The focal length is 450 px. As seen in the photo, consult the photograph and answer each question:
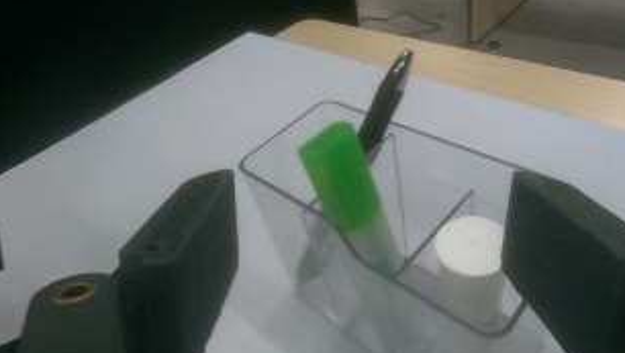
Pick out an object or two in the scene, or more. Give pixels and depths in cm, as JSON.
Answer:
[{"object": "holder", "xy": [278, 139], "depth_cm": 21.4}]

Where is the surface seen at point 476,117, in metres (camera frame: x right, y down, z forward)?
(0.133, -0.048, 0.353)

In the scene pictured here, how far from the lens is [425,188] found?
0.211 meters

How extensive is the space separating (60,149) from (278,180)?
13.08 inches

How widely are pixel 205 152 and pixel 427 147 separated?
25.1cm

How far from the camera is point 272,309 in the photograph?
263mm

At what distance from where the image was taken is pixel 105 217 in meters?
0.358

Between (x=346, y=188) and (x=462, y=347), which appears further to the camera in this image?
(x=346, y=188)

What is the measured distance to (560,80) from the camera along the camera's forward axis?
0.401 m

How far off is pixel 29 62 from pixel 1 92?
68 millimetres

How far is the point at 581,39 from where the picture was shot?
1.679 meters

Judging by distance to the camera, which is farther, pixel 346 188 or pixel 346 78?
pixel 346 78

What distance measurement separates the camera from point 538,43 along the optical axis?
171.6 centimetres

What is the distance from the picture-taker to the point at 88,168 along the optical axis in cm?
41.6

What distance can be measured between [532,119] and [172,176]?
0.970 ft

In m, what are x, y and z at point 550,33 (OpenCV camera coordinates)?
(0.967, -0.581, 1.749)

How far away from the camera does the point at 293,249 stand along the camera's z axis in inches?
8.59

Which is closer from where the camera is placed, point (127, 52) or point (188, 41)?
point (127, 52)
